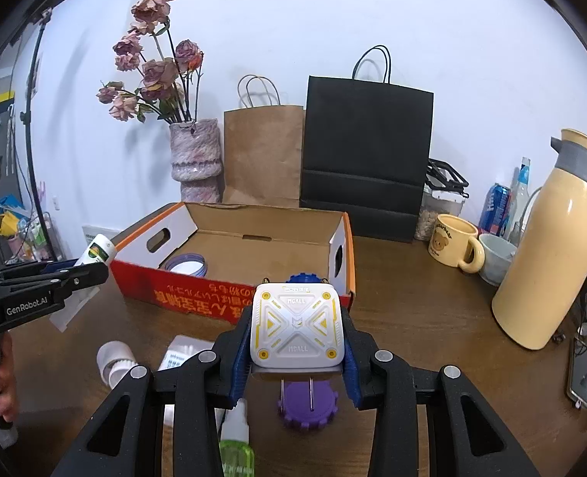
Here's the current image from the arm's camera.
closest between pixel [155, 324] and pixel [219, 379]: Pixel [219, 379]
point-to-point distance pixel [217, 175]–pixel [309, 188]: 26.1 cm
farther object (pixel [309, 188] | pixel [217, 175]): Pixel [217, 175]
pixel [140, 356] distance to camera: 20.0 cm
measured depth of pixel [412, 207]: 43.6 cm
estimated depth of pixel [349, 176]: 44.5 cm
